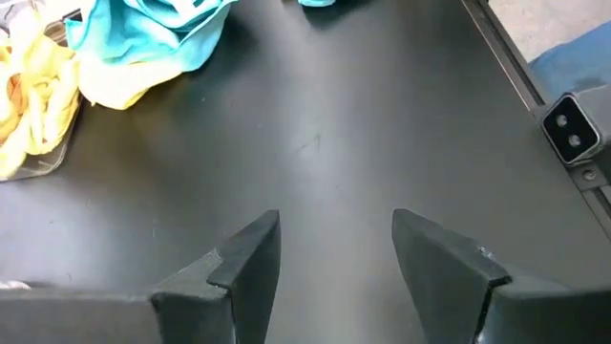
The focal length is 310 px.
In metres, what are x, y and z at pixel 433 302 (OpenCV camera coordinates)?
(0.032, 0.032, 0.078)

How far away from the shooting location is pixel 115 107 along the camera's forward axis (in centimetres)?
41.7

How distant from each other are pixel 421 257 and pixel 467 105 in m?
0.251

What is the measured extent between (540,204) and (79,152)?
543 millimetres

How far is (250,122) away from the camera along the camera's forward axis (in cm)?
35.8

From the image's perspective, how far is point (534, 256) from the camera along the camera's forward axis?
0.229 m

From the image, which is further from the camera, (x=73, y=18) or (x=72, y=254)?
(x=73, y=18)

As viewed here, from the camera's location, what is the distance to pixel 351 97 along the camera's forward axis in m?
0.329

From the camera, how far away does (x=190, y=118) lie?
391mm

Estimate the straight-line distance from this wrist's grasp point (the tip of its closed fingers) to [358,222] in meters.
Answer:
0.174

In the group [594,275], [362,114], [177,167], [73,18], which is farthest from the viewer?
[73,18]

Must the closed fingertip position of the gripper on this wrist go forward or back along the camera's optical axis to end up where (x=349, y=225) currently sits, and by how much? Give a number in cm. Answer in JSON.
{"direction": "forward", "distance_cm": 17.0}

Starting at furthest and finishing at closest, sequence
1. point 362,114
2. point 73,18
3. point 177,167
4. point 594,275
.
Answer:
point 73,18, point 177,167, point 362,114, point 594,275

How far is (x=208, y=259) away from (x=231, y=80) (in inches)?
14.18

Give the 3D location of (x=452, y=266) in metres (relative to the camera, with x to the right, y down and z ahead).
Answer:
(0.032, 0.020, 0.069)

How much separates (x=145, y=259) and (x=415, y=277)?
0.327m

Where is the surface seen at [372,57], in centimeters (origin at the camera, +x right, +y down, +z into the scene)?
(7.1, -12.9, 34.0)

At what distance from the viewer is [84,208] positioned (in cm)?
39.0

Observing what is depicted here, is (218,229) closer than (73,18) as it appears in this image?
Yes

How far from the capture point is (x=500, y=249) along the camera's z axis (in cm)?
23.7

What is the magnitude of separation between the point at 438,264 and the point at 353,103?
269mm

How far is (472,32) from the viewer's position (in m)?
0.314

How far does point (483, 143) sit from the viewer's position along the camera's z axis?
0.270m

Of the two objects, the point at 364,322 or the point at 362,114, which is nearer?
the point at 364,322

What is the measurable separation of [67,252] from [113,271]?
3.27 inches

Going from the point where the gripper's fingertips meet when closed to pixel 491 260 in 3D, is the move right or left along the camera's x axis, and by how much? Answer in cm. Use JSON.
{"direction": "right", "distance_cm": 3.1}

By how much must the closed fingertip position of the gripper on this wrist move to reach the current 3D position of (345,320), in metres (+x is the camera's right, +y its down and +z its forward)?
(0.020, 0.099, 0.142)
